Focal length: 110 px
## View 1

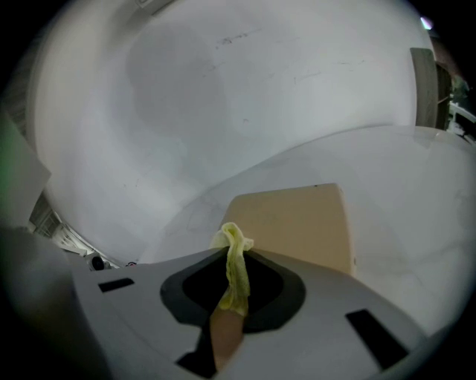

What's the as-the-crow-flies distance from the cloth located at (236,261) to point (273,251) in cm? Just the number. 4
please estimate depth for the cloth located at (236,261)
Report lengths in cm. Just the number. 9
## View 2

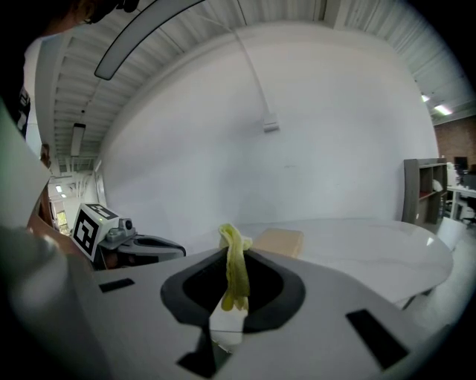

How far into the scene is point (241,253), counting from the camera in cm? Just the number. 9
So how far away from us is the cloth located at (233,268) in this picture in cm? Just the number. 9
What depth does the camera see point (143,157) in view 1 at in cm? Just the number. 29
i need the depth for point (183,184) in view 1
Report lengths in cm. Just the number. 36
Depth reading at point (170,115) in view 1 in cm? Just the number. 23
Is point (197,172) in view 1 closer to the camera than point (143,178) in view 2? Yep.
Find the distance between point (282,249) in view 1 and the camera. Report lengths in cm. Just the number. 10
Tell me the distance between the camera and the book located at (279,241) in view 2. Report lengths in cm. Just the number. 37
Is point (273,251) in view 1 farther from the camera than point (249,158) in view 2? Nope.
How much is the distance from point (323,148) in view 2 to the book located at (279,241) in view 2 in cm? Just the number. 55
